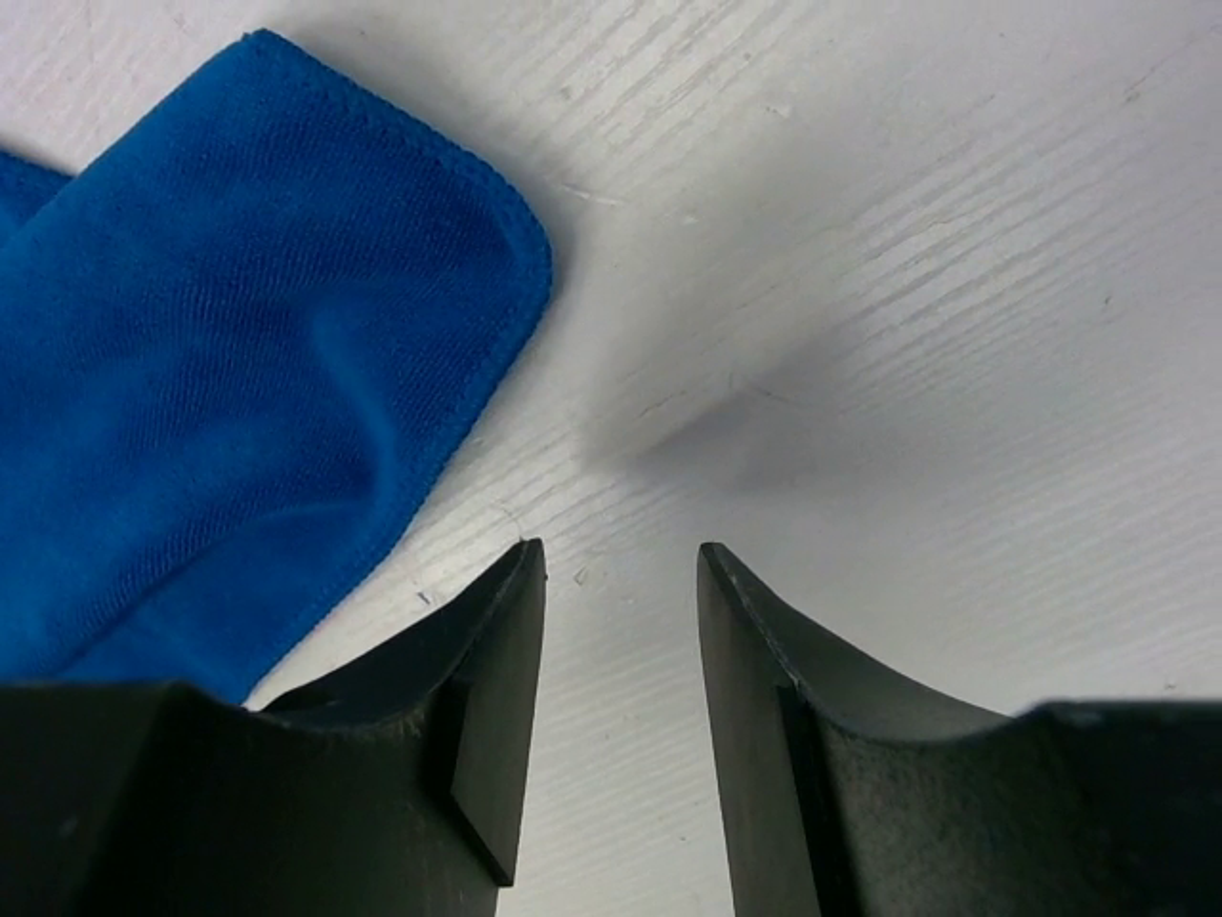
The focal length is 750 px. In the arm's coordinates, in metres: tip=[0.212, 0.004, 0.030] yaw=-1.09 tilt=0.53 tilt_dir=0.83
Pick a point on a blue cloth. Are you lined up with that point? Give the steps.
Blue cloth: at (270, 310)
Spot straight below the gripper: (640, 512)
Gap right in the picture: about -0.074 m
Gap up in the picture: about 0.046 m
Picture right, in the arm's axes = (cos(yaw), sin(yaw)) = (cos(-1.09), sin(-1.09)) = (0.462, -0.887)
Picture up, in the arm's axes = (-sin(yaw), cos(yaw)) = (0.887, 0.462)
Move = gap right * picture right + gap up * picture up = -0.074 * (0.462, -0.887) + 0.046 * (0.887, 0.462) = (0.007, 0.087) m
New position = tip + move = (0.212, 0.004) + (0.007, 0.087) = (0.219, 0.091) m
Distance to move = sqrt(0.007^2 + 0.087^2) = 0.087 m
Lined up (within 0.02 m)? 0.087 >= 0.02, so no
